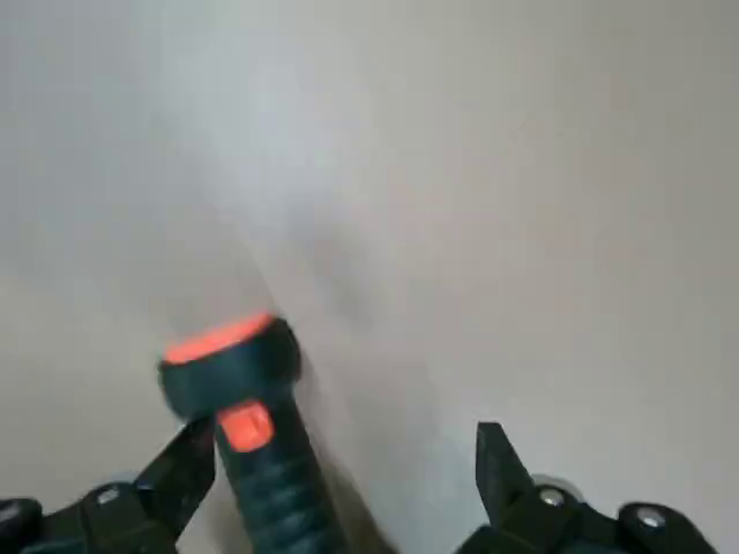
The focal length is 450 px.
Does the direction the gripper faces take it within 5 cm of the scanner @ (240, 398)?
yes
